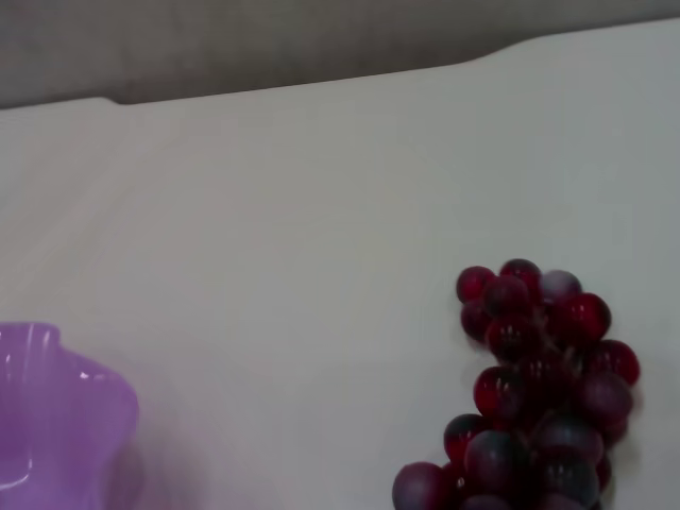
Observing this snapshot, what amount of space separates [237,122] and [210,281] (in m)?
0.195

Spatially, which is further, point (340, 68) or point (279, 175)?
point (340, 68)

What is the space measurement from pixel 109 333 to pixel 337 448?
0.169 metres

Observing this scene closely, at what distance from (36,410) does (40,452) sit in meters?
0.022

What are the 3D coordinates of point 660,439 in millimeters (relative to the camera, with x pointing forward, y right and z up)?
(231, 111, -65)

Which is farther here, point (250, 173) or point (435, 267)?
point (250, 173)

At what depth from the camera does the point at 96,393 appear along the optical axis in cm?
25.9

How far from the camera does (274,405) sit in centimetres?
29.2

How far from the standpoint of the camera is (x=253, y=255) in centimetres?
38.2

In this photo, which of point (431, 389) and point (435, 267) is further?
point (435, 267)

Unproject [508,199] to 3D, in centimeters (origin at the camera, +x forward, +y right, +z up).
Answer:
(35.3, 8.8, 3.1)

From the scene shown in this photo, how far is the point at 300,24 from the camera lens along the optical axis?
534 millimetres

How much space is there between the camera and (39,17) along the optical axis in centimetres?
59.2

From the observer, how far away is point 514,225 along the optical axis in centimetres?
33.6

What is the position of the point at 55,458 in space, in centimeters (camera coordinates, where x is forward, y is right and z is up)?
(28.6, -12.8, -8.9)

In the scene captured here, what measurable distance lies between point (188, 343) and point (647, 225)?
0.775 ft

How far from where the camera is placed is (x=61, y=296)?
409 mm

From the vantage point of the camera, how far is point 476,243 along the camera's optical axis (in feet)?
1.095

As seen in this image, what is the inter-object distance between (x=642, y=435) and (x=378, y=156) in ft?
0.808

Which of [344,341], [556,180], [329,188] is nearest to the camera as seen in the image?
[344,341]

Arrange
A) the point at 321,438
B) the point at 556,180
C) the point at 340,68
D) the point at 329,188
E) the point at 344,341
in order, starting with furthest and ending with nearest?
the point at 340,68 > the point at 329,188 > the point at 556,180 > the point at 344,341 > the point at 321,438

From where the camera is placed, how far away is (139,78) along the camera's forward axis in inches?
24.52

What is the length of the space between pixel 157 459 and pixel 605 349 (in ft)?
0.639
